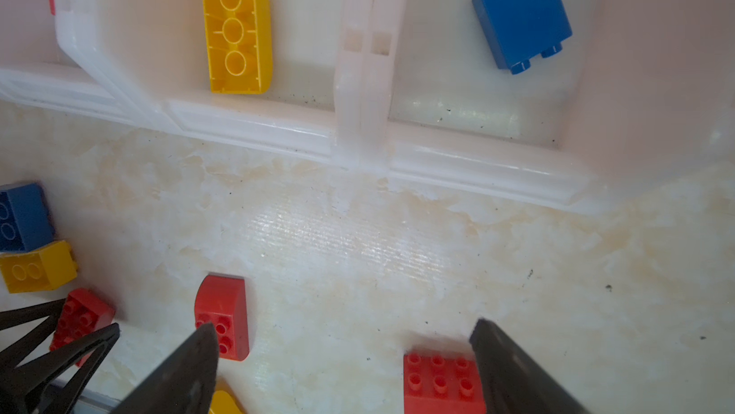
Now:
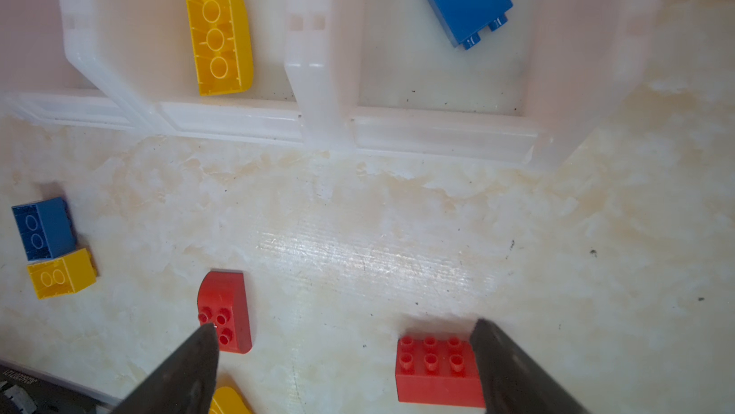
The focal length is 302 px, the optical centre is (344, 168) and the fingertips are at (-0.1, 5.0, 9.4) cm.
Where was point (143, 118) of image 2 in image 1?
[144, 114]
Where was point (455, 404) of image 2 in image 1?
out of view
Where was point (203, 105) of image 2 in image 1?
[218, 108]
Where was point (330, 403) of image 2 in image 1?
[328, 410]
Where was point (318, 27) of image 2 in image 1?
[379, 51]
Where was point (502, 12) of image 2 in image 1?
[558, 41]
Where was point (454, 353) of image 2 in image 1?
[463, 375]
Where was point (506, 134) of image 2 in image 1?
[555, 176]
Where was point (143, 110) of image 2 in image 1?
[147, 107]
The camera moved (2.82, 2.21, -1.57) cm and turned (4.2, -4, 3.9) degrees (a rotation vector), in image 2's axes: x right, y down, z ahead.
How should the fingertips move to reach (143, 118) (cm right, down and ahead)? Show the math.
Same point in image 1: (144, 114)
Lens distortion: small
With the camera's turn undone = (144, 114) rotated by (-4.2, 4, -3.9) degrees = (172, 151)
Shift in y = 151 - 118 = 33 px
Pixels from centre = 151 - 168 = -17 px
Depth = (focal length * move down - pixels from centre * move ahead) / shift = (302 * 2.21 - (-17) * (-1.57)) / 33 = (667.42 - 26.69) / 33 = 640.73 / 33 = 19.4 cm
Right of the camera: about -13.0 cm
Down from the camera: about -3.0 cm
From the fingertips = (right, down, depth) - fingertips = (-13.0, -3.0, 19.4) - (-0.1, 5.0, 9.4) = (-12.9, -8.0, 10.0) cm
Would the fingertips close on that exact spot? no
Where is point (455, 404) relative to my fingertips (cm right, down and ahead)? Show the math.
Same point in image 1: out of view, so can't triangulate
Depth by eye: about 18.9 cm
Right of the camera: about 7.0 cm
Down from the camera: about 13.9 cm
From the fingertips = (right, down, depth) - fingertips = (7.0, 13.9, 18.9) - (-0.1, 5.0, 9.4) = (7.1, 8.9, 9.5) cm
Would the fingertips close on that exact spot? no
